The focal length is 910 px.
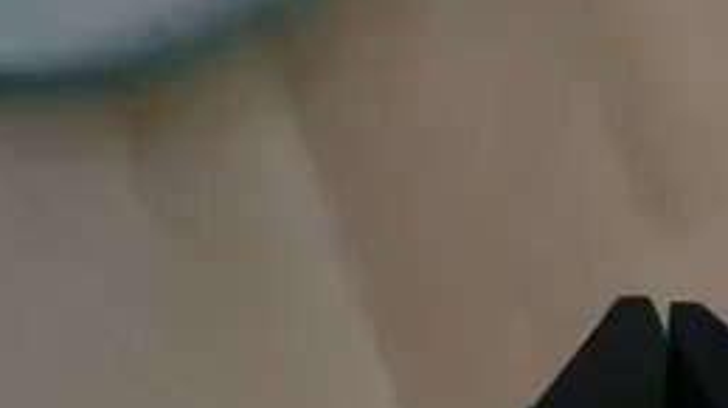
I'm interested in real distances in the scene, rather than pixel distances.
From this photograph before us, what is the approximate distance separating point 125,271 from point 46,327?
0.024 meters

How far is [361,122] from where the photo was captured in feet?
0.890

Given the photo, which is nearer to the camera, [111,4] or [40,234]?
[111,4]

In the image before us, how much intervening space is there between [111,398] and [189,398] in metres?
0.020

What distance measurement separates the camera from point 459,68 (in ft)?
0.895

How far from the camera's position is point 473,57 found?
10.75 inches

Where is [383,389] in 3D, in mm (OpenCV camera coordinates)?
(7, 53, 269)

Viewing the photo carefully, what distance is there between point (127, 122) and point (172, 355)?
0.065 meters

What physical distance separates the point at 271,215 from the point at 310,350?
0.131ft

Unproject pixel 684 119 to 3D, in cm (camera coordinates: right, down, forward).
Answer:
(10.1, -2.7, 27.5)

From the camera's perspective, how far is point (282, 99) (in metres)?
0.271

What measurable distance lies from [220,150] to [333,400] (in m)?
0.077

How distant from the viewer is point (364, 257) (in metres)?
0.270

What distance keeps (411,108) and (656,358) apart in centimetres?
19.4

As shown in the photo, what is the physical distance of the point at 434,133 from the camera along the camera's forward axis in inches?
10.71

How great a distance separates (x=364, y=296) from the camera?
0.270 meters

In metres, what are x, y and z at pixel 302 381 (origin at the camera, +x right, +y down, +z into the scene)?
(-0.016, 0.050, 0.268)

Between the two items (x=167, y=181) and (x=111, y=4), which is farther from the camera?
(x=167, y=181)

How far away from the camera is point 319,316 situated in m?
0.269

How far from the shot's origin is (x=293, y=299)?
0.269m
